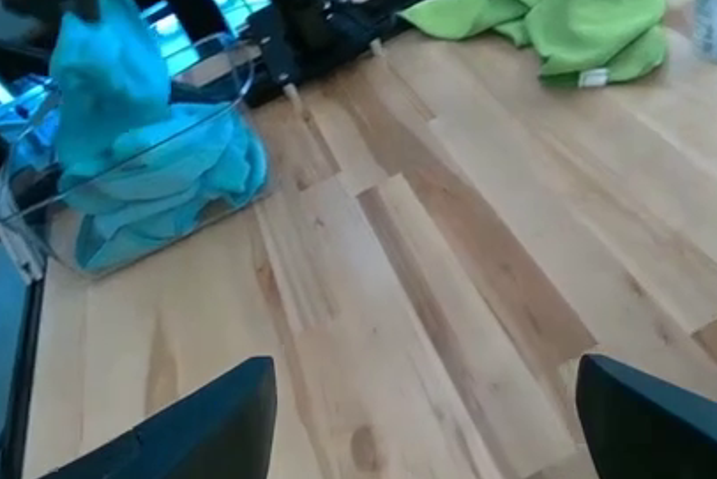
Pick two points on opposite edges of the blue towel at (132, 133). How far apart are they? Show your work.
Real size ~ 19.6 cm
Opposite edges: (71, 14), (184, 234)
Size in pixels = sqrt((184 - 71)**2 + (234 - 14)**2) = 247 px
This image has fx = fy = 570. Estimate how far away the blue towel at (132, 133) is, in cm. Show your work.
Distance from the camera = focal length * real size / size in pixels = 570 * 19.6 / 247 = 45.2 cm
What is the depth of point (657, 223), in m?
0.38
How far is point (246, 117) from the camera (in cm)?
64.4
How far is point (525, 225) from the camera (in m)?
0.42
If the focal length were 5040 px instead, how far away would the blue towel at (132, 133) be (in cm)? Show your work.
Distance from the camera = focal length * real size / size in pixels = 5040 * 19.6 / 247 = 399.9 cm
